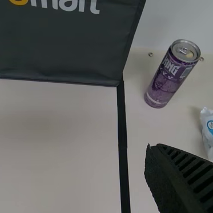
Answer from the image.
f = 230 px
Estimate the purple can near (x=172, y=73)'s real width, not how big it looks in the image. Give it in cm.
5.4 cm.
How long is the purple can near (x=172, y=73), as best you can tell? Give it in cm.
15.4 cm.
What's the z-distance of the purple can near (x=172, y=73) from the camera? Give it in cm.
41.6 cm.
